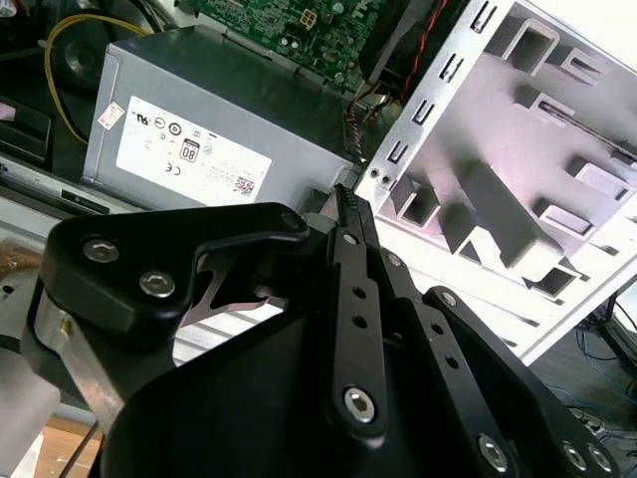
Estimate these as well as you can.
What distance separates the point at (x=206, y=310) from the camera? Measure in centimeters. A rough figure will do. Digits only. 10
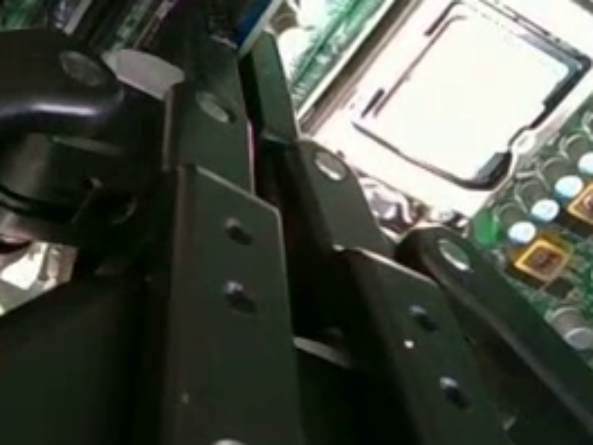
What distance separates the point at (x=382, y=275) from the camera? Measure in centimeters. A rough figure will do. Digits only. 11
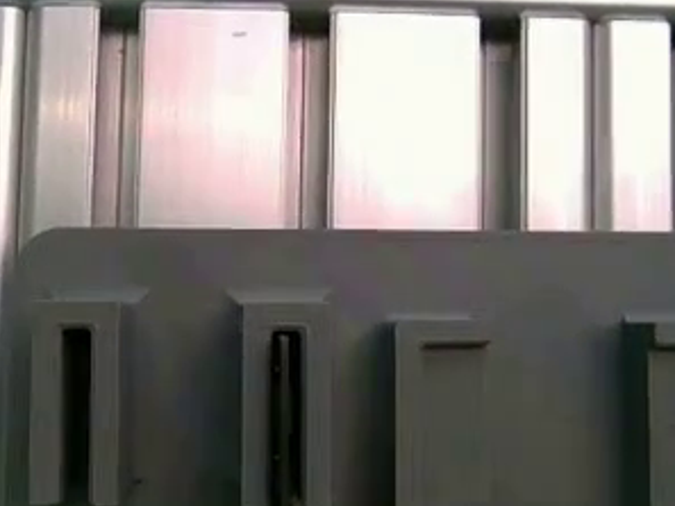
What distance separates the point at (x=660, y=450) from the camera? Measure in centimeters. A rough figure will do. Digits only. 18
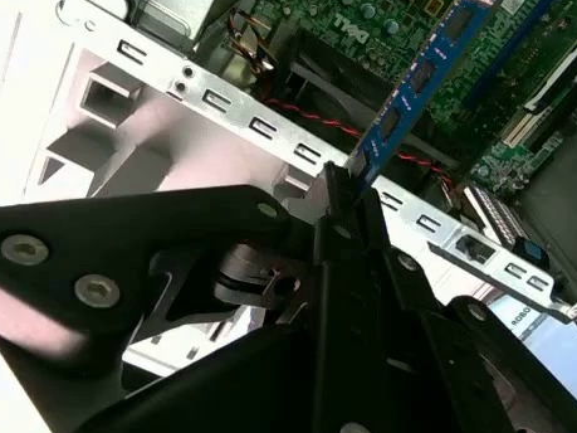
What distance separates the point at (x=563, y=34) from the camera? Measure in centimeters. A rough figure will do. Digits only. 28
